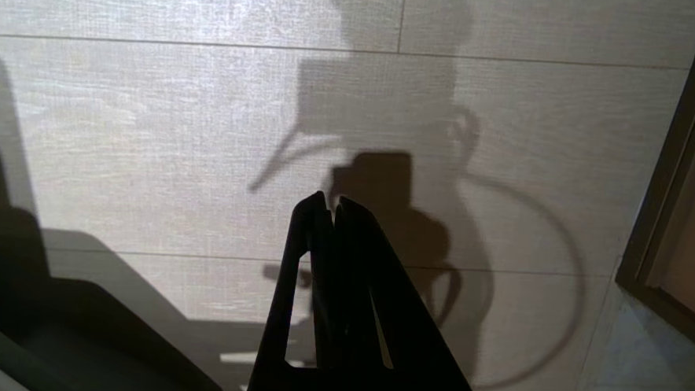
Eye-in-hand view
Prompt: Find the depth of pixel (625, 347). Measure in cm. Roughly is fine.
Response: 55

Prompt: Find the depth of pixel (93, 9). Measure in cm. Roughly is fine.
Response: 41

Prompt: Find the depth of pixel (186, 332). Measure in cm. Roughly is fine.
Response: 50

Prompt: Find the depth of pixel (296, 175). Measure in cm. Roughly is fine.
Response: 46

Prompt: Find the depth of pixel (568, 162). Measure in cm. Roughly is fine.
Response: 48

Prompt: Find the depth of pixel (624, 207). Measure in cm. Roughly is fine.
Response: 50

